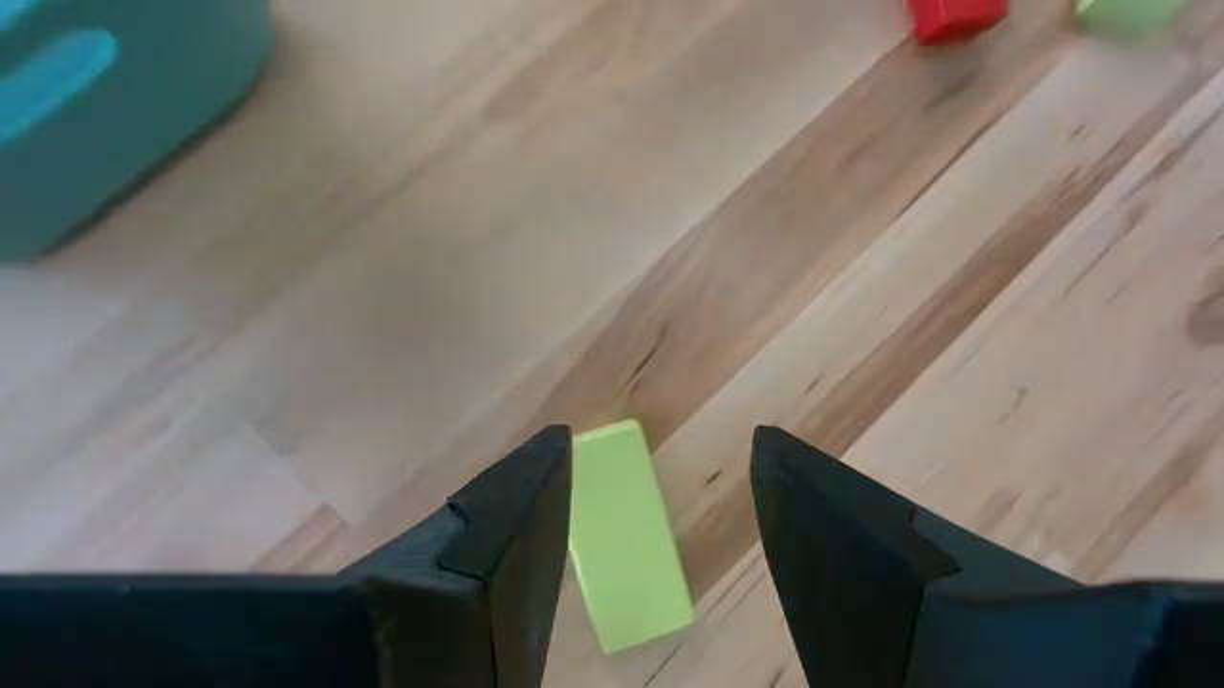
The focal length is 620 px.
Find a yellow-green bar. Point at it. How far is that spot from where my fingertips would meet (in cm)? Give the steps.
Where the fingertips would meet: at (673, 458), depth ≈ 11.0 cm
Yellow-green bar: at (624, 536), depth ≈ 18.2 cm
Ahead = object depth - fingertip depth = 18.2 - 11.0 = 7.2 cm
Right of the fingertips ≈ -0.8 cm
Down from the fingertips ≈ 3.6 cm
Total distance = sqrt(ahead^2 + right^2 + down^2) = sqrt(7.2^2 + (-0.8)^2 + 3.6^2) = 8.1 cm
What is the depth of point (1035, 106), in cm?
21.4
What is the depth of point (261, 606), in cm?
3.4
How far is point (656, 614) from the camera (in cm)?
18.2
